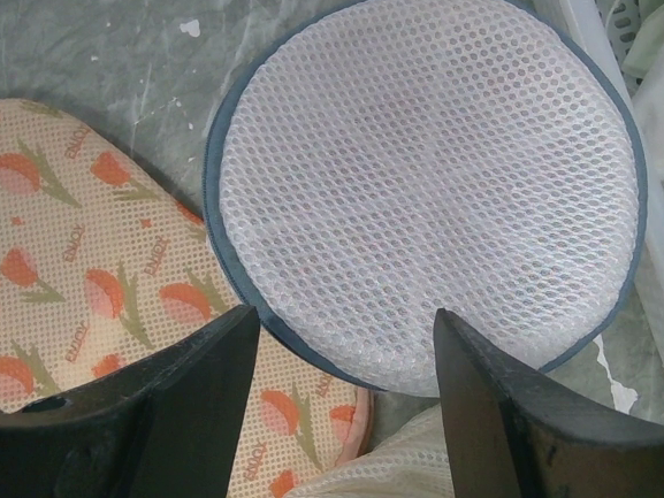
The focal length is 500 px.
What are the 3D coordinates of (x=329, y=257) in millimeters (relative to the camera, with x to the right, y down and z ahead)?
(0, 3, 170)

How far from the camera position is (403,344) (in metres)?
0.157

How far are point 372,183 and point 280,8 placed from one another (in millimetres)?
190

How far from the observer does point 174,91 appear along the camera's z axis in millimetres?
317

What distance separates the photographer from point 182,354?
10.3cm

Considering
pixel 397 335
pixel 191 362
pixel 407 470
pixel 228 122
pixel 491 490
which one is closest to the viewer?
pixel 491 490

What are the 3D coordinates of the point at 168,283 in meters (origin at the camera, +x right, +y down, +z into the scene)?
(-0.089, 0.019, 0.277)

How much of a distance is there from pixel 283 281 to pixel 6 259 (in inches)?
8.09

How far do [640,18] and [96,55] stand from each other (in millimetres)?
321

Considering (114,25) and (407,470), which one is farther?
(114,25)

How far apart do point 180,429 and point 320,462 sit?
21.2 cm

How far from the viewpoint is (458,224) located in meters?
0.177

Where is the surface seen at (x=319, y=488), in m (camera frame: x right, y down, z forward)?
(-0.006, 0.126, 0.260)

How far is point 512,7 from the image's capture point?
0.638 ft

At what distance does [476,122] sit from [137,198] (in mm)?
188

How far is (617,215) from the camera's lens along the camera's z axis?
16.9 cm

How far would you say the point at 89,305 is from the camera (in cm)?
27.9

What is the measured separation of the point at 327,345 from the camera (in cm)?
15.9

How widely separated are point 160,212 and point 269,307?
144 mm

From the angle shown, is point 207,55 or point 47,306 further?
point 207,55

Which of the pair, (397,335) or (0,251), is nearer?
(397,335)

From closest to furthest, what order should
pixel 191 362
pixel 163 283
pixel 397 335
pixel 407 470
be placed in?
pixel 191 362, pixel 397 335, pixel 407 470, pixel 163 283

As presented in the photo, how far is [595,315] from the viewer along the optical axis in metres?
0.159
